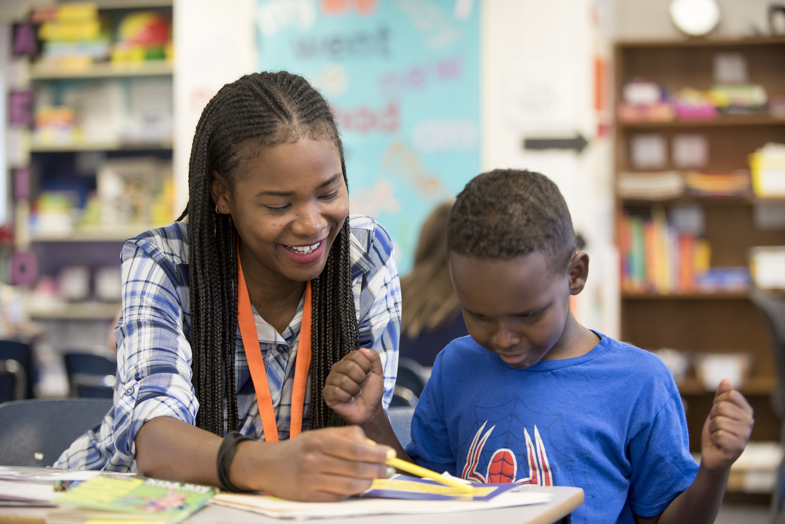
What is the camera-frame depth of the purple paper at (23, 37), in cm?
447.3
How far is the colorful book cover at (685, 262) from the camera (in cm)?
426.6
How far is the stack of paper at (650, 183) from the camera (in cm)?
422.7
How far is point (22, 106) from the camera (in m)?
4.50
